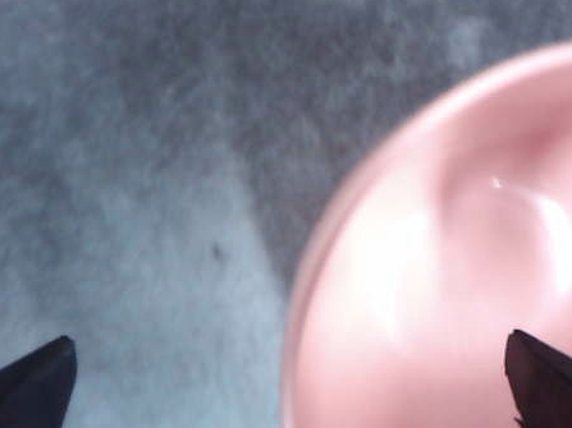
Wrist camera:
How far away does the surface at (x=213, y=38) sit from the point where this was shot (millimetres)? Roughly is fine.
Approx. 149 millimetres
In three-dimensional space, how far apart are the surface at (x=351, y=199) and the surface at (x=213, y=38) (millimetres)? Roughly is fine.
Approx. 74 millimetres
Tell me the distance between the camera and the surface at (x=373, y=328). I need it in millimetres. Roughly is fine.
Approx. 159 millimetres
